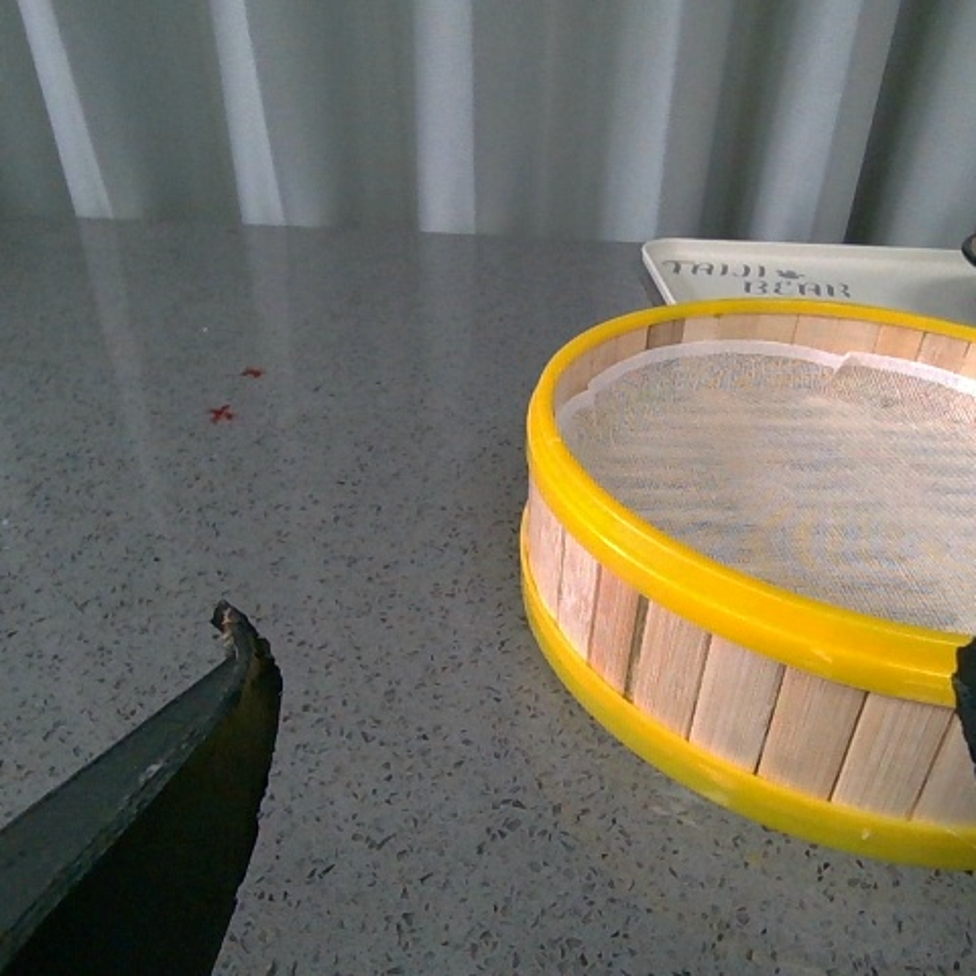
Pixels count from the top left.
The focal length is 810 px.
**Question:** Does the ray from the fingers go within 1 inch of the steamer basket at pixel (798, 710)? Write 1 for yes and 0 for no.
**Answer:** 0

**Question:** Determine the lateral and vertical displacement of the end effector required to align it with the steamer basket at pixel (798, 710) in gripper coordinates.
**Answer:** right 5.0 cm and down 6.4 cm

